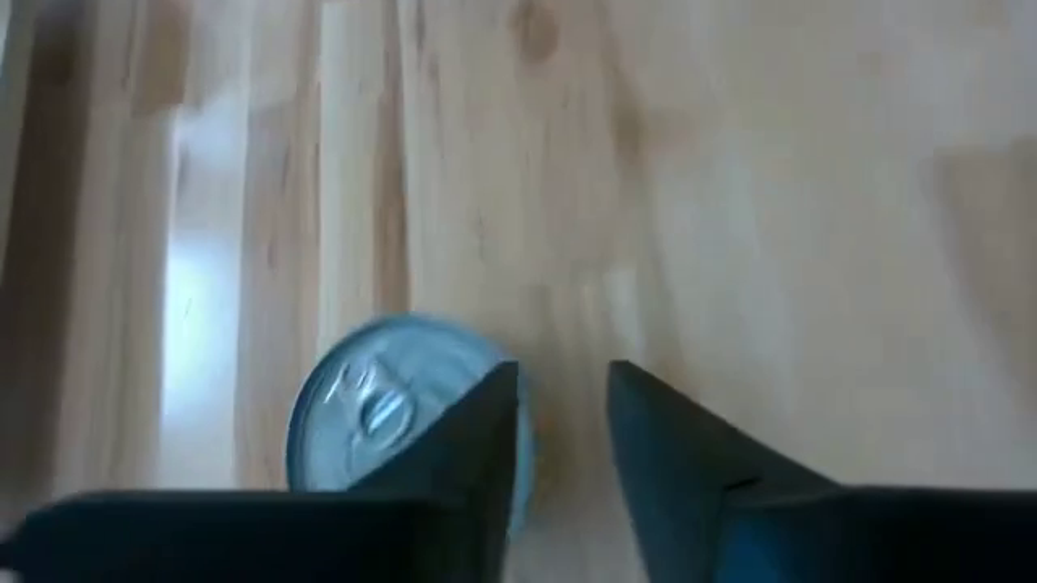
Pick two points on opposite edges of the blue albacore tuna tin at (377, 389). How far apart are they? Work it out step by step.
Actual size ≈ 7.2 cm
Edge pixels: (287, 469), (453, 324)
Size in the image = √((453 − 287)² + (469 − 324)²) = 220 px
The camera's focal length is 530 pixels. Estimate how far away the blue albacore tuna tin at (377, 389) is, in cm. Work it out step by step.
Distance from the camera = focal length × actual size / size in the image = 530 × 7.2 / 220 = 17.3 cm
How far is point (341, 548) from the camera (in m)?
0.036
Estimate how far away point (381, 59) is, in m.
0.241
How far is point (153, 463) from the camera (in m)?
0.231
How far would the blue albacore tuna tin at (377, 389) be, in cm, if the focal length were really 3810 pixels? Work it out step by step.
Distance from the camera = focal length × actual size / size in the image = 3810 × 7.2 / 220 = 124.7 cm
